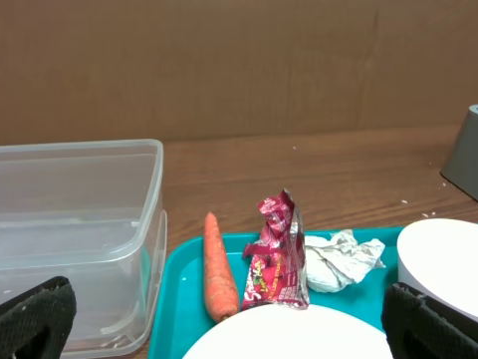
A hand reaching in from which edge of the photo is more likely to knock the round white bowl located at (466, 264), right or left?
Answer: Right
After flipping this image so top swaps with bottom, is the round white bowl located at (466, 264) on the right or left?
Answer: Right
